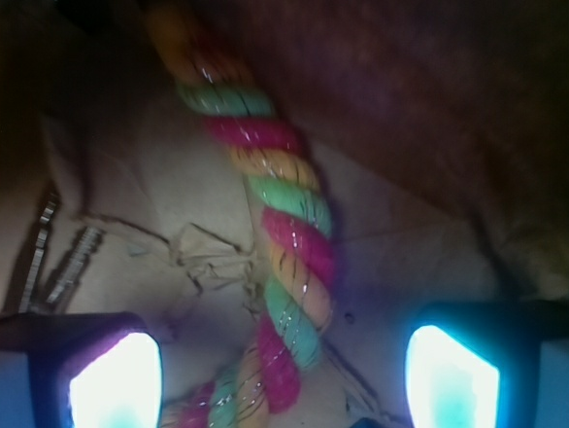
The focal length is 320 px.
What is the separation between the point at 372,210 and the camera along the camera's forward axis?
9.4cm

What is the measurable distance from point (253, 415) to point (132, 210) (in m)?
0.067

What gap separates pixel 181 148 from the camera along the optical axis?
0.095 metres

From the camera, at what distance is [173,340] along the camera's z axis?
3.57 inches

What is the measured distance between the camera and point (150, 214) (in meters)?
0.095

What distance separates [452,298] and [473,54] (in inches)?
2.90

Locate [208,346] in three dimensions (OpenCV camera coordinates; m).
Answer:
(-0.022, 0.039, 0.091)

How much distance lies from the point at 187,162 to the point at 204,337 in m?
0.051

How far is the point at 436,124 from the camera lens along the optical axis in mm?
95

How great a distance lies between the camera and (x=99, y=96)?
0.095m

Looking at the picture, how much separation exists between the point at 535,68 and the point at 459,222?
0.185 ft

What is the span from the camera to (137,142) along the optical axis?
0.313ft

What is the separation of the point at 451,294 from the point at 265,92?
7.9 centimetres

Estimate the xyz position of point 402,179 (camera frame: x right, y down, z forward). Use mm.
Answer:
(34, -10, 94)

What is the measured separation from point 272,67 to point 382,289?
0.072m

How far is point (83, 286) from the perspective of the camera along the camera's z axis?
0.301ft

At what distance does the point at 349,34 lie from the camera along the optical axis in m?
0.095

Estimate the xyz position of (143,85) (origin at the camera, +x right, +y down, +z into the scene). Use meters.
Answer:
(-0.044, -0.040, 0.096)
